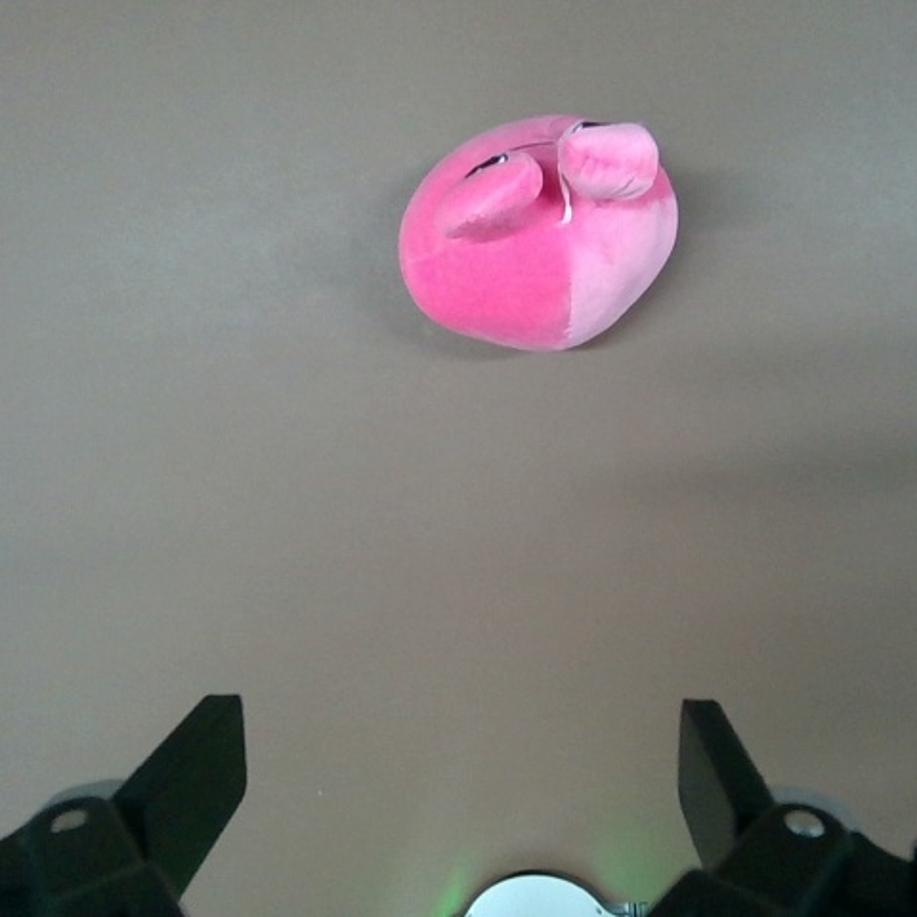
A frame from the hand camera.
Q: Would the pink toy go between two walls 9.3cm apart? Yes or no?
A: No
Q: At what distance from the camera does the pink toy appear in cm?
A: 41.7
